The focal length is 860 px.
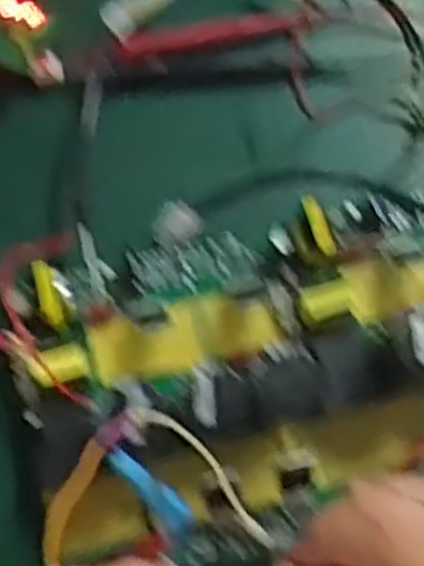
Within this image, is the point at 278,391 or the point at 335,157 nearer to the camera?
the point at 278,391

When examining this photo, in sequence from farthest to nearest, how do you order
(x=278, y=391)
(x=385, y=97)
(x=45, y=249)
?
1. (x=385, y=97)
2. (x=45, y=249)
3. (x=278, y=391)

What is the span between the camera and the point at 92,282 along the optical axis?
0.402 meters

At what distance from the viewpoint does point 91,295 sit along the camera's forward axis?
0.402 metres

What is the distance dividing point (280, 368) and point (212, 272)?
75 millimetres

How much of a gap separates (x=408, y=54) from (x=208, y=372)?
0.684ft

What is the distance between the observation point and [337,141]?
0.425 metres

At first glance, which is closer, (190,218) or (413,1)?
(190,218)

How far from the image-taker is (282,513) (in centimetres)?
38.8

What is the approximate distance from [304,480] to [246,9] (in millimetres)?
247

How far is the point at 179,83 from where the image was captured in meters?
0.458

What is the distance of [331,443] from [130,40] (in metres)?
0.220

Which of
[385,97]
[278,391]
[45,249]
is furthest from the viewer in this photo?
[385,97]

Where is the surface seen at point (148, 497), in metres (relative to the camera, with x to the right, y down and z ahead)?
(-0.024, 0.080, 0.334)

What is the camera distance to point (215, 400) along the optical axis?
0.347 metres

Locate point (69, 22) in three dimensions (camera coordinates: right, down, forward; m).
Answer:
(-0.074, -0.135, 0.436)

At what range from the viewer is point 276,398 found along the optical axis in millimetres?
356

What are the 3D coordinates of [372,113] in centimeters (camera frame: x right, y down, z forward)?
(8.1, -8.6, 43.6)

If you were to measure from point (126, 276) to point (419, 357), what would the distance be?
136 millimetres

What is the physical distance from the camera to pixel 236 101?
45.2 centimetres

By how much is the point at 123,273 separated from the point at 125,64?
0.110 metres

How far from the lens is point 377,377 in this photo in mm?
394
